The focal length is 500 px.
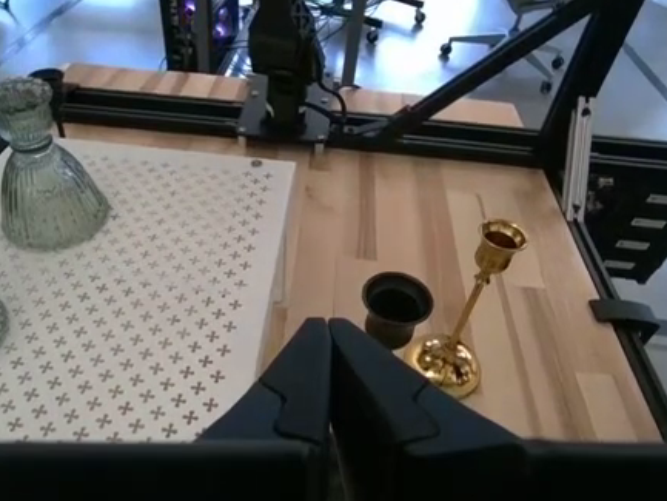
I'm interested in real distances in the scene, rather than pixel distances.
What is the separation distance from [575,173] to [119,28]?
3721 mm

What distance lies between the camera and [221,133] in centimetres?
75.3

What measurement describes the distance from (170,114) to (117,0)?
4016mm

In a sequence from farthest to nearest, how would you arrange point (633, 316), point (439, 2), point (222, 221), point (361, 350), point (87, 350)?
1. point (439, 2)
2. point (633, 316)
3. point (222, 221)
4. point (87, 350)
5. point (361, 350)

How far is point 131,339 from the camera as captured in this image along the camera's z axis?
28.1 cm

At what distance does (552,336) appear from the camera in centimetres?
53.7

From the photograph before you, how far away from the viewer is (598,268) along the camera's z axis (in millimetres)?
627

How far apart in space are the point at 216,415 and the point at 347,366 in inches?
7.59

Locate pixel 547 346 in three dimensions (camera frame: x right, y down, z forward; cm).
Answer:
(21.6, 9.7, 52.7)

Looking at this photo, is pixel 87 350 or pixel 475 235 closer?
pixel 87 350

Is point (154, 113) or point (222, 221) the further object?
point (154, 113)

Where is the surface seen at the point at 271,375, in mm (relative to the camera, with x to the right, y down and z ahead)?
(-10, 19, 76)

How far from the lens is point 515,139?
81.1 centimetres

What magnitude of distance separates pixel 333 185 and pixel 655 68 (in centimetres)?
372.8

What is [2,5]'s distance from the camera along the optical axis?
11.914 feet

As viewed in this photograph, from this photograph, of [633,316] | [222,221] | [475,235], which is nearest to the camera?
[222,221]

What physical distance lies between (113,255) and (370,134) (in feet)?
1.682

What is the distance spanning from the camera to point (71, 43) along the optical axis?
326.4 cm

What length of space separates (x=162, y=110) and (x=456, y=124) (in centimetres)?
47.2

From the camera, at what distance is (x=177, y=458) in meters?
0.034

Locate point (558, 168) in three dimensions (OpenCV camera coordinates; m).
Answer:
(0.329, -0.120, 0.772)

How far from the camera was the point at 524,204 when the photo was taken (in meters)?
0.718

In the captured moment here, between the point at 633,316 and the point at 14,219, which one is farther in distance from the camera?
the point at 633,316
